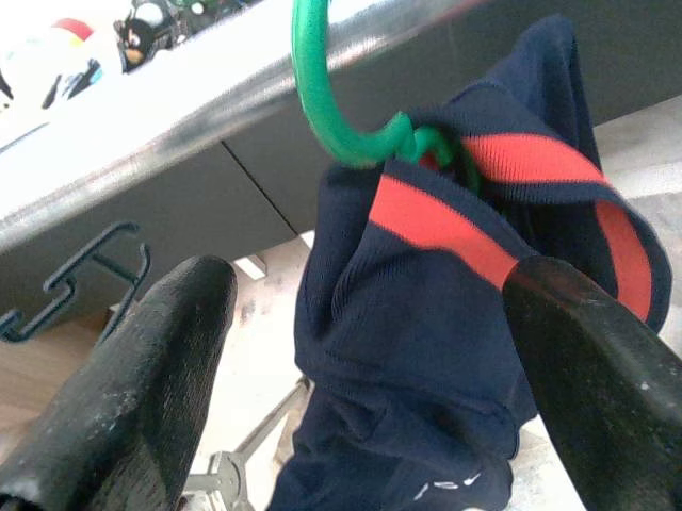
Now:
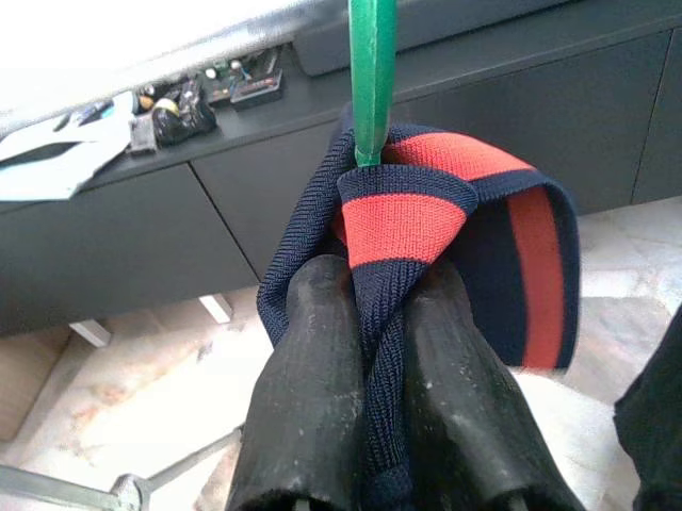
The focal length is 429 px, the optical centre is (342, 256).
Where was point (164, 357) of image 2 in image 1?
hidden
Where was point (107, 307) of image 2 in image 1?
[142, 285]
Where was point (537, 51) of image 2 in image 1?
out of view
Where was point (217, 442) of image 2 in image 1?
[288, 399]
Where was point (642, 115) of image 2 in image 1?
out of view
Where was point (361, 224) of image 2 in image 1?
moved
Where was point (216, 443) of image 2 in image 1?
[287, 400]
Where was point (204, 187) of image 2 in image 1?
[225, 147]
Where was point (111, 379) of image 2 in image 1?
hidden
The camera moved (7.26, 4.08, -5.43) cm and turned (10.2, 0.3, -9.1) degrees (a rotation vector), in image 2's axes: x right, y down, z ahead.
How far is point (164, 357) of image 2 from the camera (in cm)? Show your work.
Same point in image 1: hidden, so can't triangulate
Depth by eye ≈ 113.2 cm
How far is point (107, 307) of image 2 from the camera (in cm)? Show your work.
Same point in image 1: (142, 285)
Lens distortion: small
Without the rotation = (142, 285) rotated by (-10.2, -0.3, 9.1) degrees = (127, 330)
Shift in y = 330 − 307 = 23 px
Pixels from centre = 330 − 256 = 74 px
Depth = (focal length × move down − pixels from centre × move ahead) / shift = (429 × 4.08 − 74 × (-5.43)) / 23 = (1750.32 − (-401.82)) / 23 = 2152.14 / 23 = 93.6 cm
